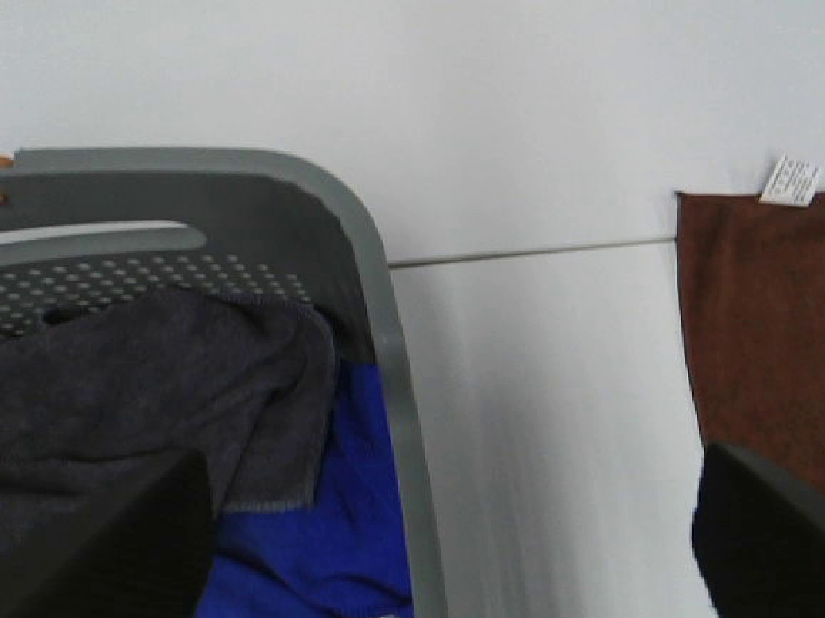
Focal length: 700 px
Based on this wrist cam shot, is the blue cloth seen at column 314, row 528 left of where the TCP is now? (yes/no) yes
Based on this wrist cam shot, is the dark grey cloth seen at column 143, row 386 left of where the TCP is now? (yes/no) yes
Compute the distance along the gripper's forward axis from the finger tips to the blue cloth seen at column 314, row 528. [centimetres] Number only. 16.8
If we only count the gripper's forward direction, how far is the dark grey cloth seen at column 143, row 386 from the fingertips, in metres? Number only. 0.196
